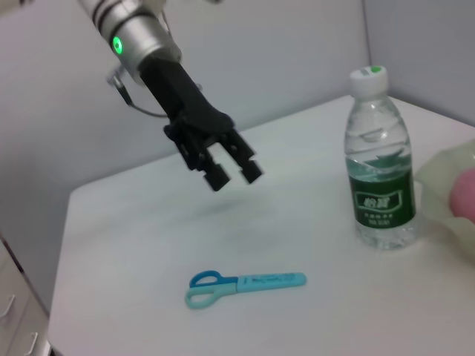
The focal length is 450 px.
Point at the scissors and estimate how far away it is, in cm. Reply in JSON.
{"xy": [225, 285], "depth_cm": 45.7}
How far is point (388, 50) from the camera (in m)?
0.808
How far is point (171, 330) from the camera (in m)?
0.425
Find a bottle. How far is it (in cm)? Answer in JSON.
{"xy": [376, 136], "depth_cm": 39.6}
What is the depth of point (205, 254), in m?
0.522
